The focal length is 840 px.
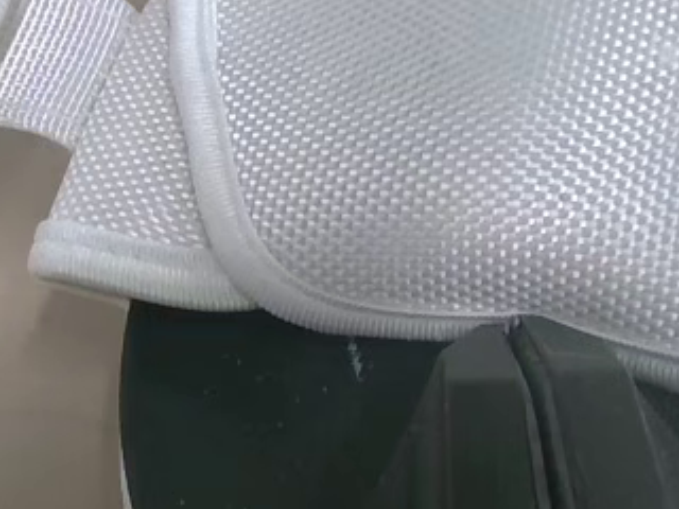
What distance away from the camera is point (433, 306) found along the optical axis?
3.83 inches

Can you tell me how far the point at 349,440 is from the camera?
0.099m

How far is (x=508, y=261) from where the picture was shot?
9.5 centimetres

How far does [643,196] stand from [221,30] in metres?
0.065

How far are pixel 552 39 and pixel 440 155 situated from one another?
0.88 inches

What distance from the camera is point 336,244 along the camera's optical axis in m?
0.103

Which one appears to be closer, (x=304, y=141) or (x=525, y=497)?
(x=525, y=497)

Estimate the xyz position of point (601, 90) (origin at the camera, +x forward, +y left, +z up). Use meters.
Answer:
(0.101, -0.032, 0.020)

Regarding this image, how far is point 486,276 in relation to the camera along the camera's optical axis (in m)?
0.095

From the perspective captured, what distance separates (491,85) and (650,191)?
0.024 meters

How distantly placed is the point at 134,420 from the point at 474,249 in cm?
4.8

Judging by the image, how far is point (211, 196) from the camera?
4.37 inches

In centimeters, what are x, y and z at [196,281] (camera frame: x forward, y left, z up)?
(11.0, 1.8, -0.4)

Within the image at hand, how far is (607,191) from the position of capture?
0.317 ft

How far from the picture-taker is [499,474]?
61 millimetres

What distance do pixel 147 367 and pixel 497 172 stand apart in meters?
0.051

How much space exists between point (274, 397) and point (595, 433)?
1.96 inches

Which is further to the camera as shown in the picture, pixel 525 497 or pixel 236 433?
pixel 236 433

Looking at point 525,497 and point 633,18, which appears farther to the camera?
point 633,18

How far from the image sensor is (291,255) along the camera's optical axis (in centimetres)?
10.4

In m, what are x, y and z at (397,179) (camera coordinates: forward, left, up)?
(0.102, -0.007, 0.009)
